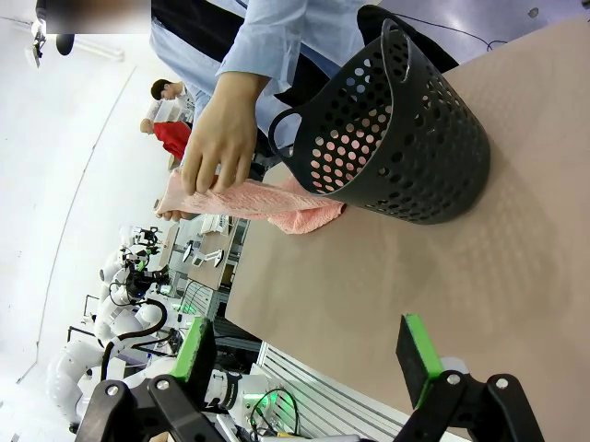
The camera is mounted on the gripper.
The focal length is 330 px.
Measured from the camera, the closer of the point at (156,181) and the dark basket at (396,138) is the dark basket at (396,138).
